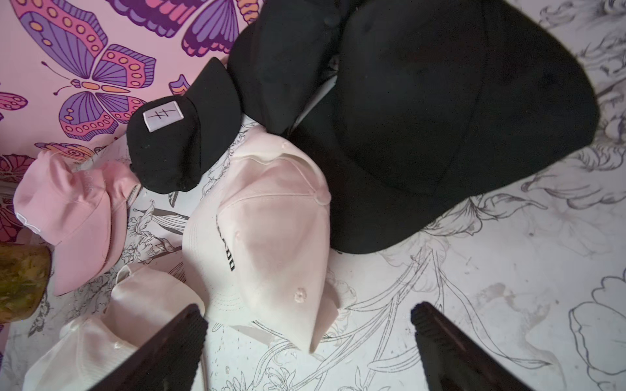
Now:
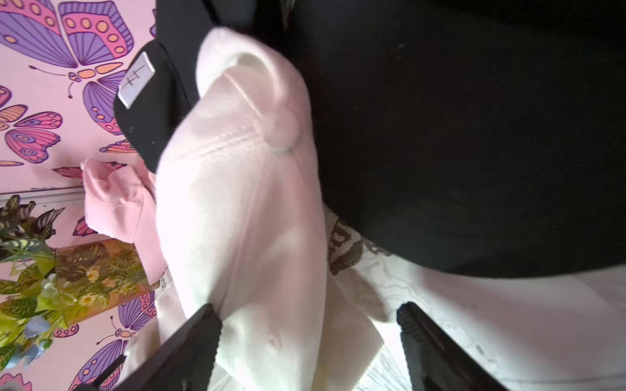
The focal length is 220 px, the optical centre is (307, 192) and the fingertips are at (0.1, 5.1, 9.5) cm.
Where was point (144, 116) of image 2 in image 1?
[164, 141]
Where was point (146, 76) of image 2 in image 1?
[175, 118]
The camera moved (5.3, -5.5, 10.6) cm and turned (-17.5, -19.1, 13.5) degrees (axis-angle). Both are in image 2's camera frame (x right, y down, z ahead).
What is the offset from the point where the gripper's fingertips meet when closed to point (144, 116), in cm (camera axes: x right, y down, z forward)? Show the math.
Match in image 1: (164, 141)
Lens distortion: small
With the camera's turn undone = (164, 141) rotated by (17.5, 19.1, -13.5) degrees = (230, 103)
Shift in x = 230 - 144 = 86 px
Pixels from centre = 230 - 307 = -77 px
Depth = (focal length * move right - pixels from centre * move ahead) / shift = (220 * 5.3 - (-77) * 10.6) / 86 = (1166 - (-816.2)) / 86 = 1982.2 / 86 = 23.0 cm
Right of the camera ~ -17.1 cm
Down from the camera ~ -7.4 cm
From the fingertips = (right, down, depth) - fingertips = (-17.1, -7.4, 23.0) - (0.1, 5.1, 9.5) = (-17.2, -12.5, 13.5) cm
Between the fingers? no
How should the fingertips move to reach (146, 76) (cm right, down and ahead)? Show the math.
Match in image 1: (175, 118)
Lens distortion: small
With the camera's turn undone = (175, 118) rotated by (17.5, 19.1, -13.5) degrees = (230, 77)
Shift in x = 230 - 146 = 84 px
Pixels from centre = 230 - 307 = -77 px
Depth = (focal length * move right - pixels from centre * move ahead) / shift = (220 * 5.3 - (-77) * 10.6) / 84 = (1166 - (-816.2)) / 84 = 1982.2 / 84 = 23.6 cm
Right of the camera ~ -17.3 cm
Down from the camera ~ -11.6 cm
From the fingertips = (right, down, depth) - fingertips = (-17.3, -11.6, 23.6) - (0.1, 5.1, 9.5) = (-17.4, -16.7, 14.1) cm
Between the fingers? no
